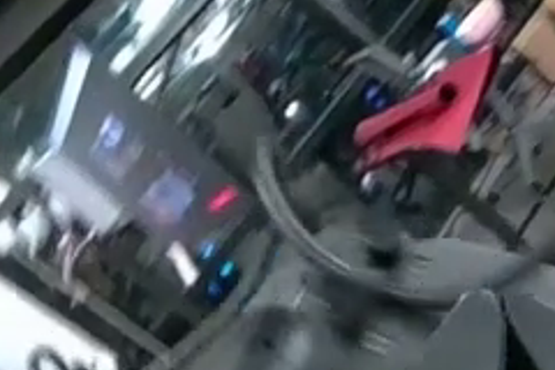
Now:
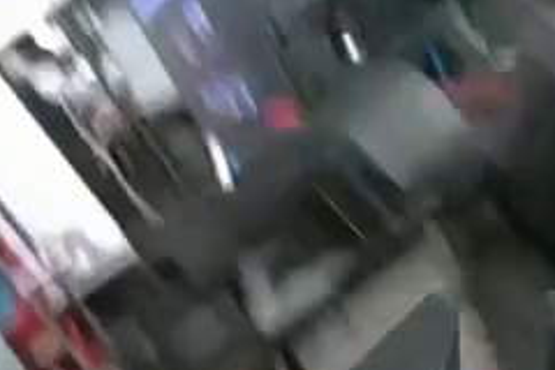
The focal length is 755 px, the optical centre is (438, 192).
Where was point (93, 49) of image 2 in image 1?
[37, 190]
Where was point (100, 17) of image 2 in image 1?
[36, 158]
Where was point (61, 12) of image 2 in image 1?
out of view
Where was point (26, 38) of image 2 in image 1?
out of view
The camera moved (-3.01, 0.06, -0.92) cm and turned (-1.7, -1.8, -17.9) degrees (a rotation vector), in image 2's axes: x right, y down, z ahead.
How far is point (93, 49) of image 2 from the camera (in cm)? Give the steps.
In image 1: (37, 190)
Lens distortion: small
With the camera's turn undone = (37, 190) rotated by (1.7, 1.8, 17.9) degrees = (89, 50)
Disparity in x = 89 − 93 = -4 px, too small to triangulate
Estimated depth ≈ 309.4 cm
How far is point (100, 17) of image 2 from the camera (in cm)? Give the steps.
In image 1: (36, 158)
Lens distortion: small
With the camera's turn undone = (36, 158) rotated by (1.7, 1.8, 17.9) degrees = (97, 20)
Disparity in x = 97 − 100 = -3 px, too small to triangulate
Estimated depth ≈ 309.6 cm
